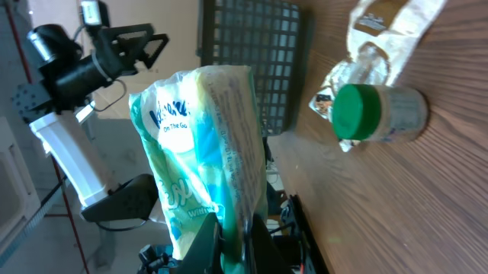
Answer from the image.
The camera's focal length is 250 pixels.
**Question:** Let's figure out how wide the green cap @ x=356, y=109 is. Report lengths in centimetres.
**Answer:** 5.8 cm

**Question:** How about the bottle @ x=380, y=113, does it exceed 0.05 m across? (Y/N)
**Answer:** Y

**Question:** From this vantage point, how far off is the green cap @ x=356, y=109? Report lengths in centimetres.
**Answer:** 27.0 cm

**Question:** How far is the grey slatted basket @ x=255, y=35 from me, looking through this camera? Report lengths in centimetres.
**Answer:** 58.4 cm

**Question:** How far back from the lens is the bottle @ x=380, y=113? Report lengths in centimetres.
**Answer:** 26.4 cm

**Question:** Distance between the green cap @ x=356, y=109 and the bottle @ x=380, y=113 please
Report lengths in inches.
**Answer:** 0.9 in

